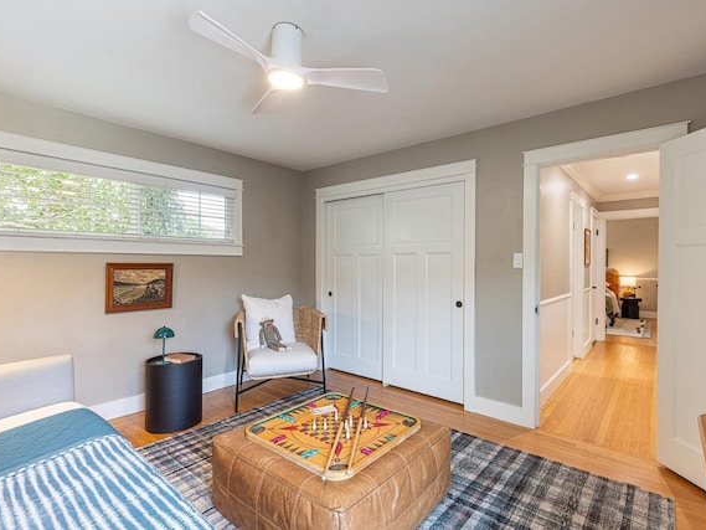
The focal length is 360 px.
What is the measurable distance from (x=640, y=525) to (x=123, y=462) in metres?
2.24

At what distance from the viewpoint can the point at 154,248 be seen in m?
3.03

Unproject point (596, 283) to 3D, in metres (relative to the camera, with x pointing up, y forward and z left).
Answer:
(-0.28, 5.37, -3.67)

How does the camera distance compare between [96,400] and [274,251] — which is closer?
[96,400]

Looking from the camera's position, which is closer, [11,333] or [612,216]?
[11,333]

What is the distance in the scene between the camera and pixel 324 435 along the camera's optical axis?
1.70 m

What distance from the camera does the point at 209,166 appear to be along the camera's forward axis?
11.2 ft

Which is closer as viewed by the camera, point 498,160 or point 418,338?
point 498,160

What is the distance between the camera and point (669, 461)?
79.7 inches

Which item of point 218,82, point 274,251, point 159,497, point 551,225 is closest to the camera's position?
point 159,497

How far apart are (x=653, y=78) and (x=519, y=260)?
132 cm

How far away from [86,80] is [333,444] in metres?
2.47

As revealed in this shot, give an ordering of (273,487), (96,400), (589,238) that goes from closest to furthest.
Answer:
1. (273,487)
2. (96,400)
3. (589,238)

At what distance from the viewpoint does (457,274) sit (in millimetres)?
3082

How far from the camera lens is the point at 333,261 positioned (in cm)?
407

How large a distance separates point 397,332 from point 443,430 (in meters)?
1.72

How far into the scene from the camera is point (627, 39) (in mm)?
1703

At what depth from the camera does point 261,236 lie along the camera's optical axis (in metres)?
3.83

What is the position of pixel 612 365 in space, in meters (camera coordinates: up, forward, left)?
(-1.19, 4.23, -3.08)

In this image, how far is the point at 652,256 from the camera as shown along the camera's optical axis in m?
7.93

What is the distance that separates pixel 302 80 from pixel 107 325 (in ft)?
7.83

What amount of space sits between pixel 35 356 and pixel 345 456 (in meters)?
2.35

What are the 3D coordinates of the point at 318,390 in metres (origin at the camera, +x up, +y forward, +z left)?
(-1.19, 3.45, 0.33)
